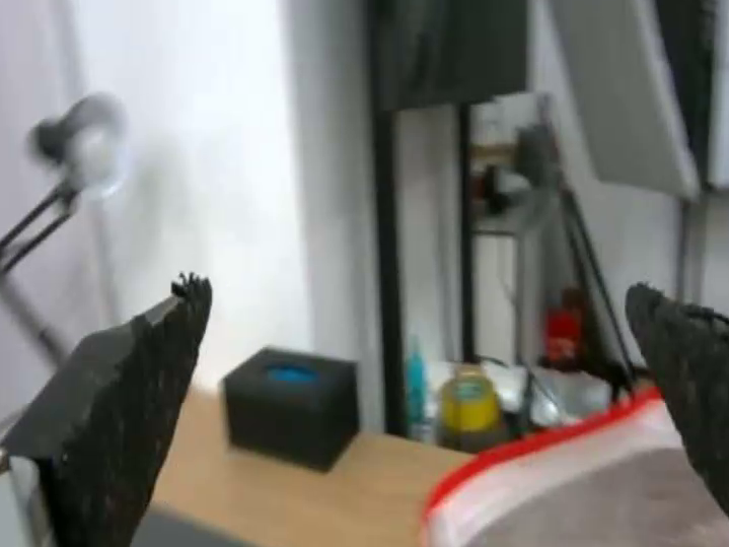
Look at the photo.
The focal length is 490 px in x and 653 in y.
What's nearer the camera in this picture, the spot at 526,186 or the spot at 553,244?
The spot at 526,186

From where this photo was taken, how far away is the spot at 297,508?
About 0.69 m

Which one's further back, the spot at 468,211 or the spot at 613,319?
The spot at 613,319

